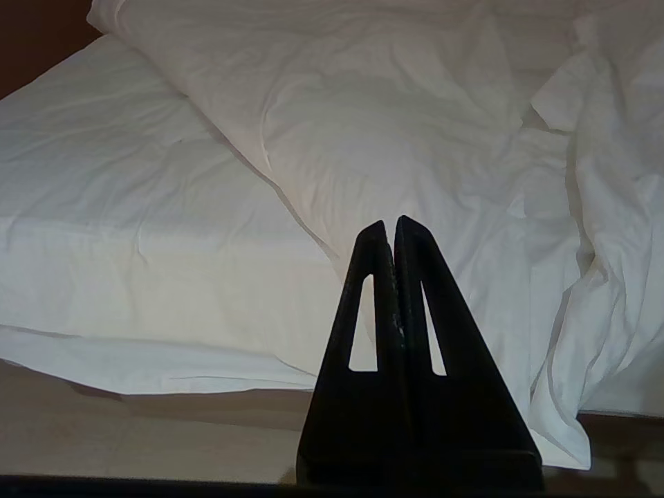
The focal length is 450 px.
Assess if pixel 34,182 is at a larger distance from the camera than the duvet at 392,125. Return a boolean.
True
What is the distance between the camera and pixel 537,144?
19.9 inches
Find the depth of pixel 104,65.
32.4 inches
So how far is the duvet at 392,125 from pixel 131,112?
16.4 inches
